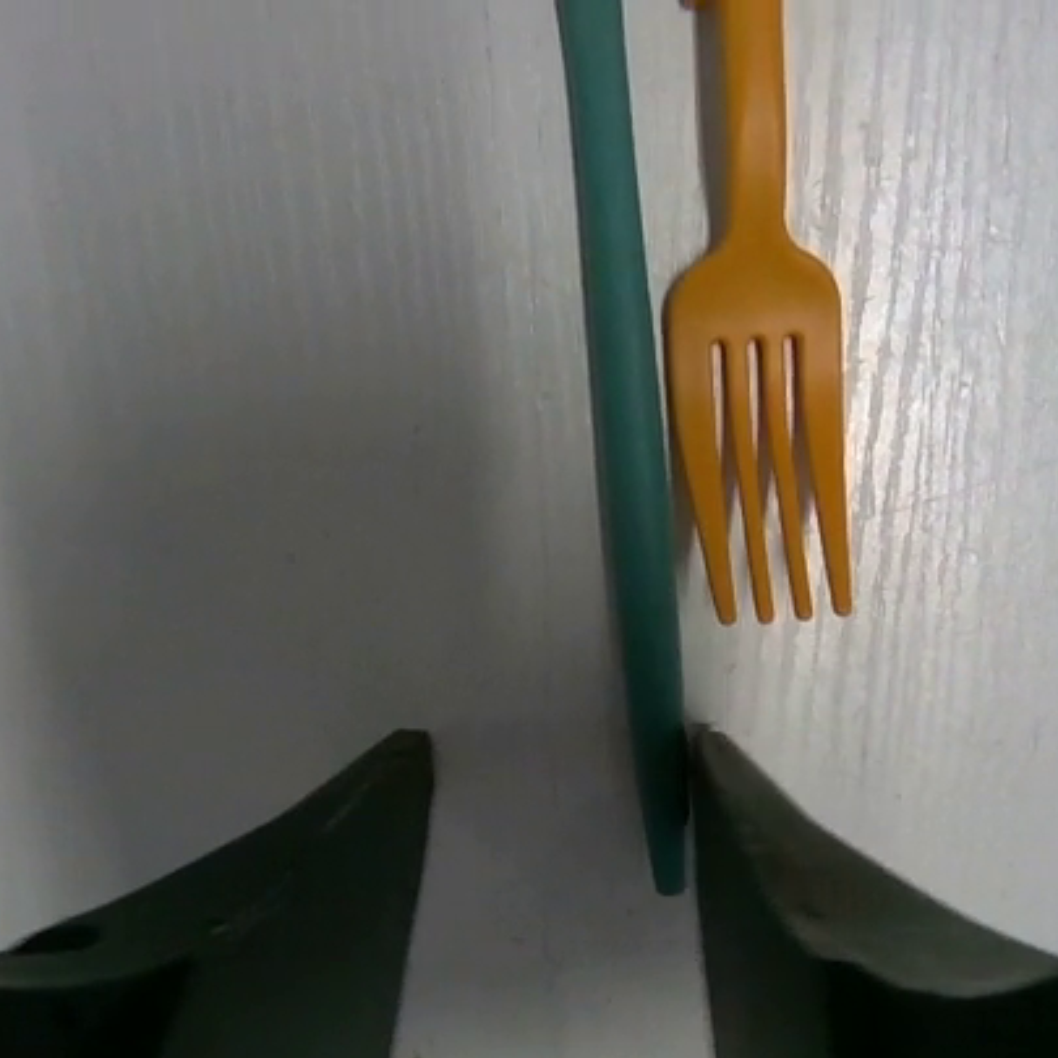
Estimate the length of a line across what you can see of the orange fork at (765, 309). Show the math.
Physical span ≈ 2.3 cm
Edges: (665, 313), (843, 307)
Span in pixels = √((843 − 665)² + (313 − 307)²) = 178 px
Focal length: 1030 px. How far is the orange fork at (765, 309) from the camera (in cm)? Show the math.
Distance from the camera = focal length × physical span ÷ span in pixels = 1030 × 2.3 ÷ 178 = 13.3 cm
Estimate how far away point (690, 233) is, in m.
0.13
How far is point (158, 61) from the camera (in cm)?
12.5
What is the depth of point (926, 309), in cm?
13.5
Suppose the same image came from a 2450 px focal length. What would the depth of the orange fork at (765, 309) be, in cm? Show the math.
Distance from the camera = focal length × physical span ÷ span in pixels = 2450 × 2.3 ÷ 178 = 31.7 cm
